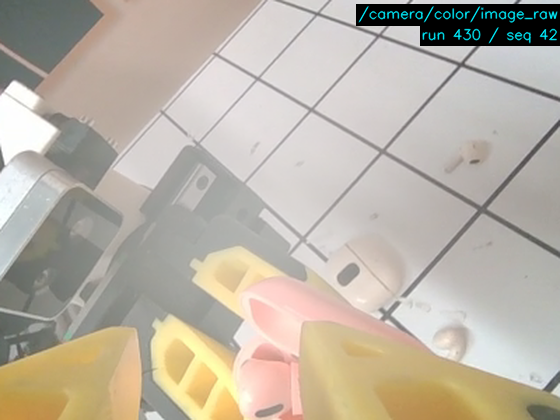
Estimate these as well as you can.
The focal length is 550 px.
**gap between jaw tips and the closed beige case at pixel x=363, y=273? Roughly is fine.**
328 millimetres

